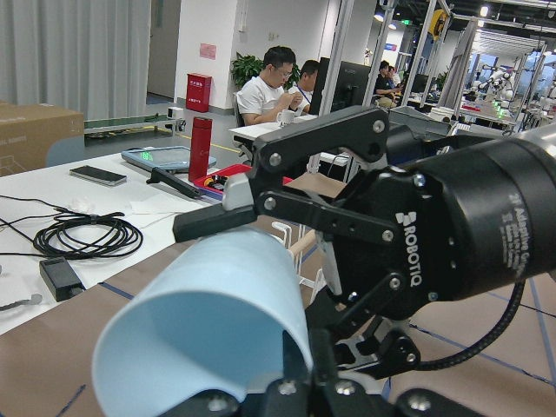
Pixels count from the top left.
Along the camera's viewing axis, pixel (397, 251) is 198 millimeters out.
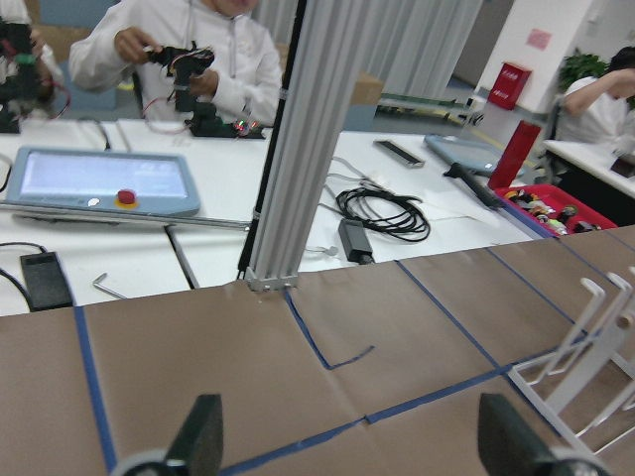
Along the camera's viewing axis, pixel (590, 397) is 641 millimeters out.
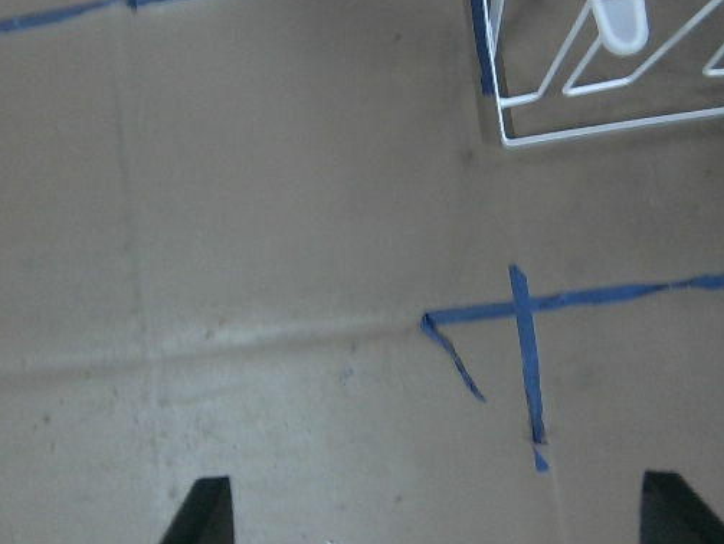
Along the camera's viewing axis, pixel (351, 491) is 438 millimeters out.
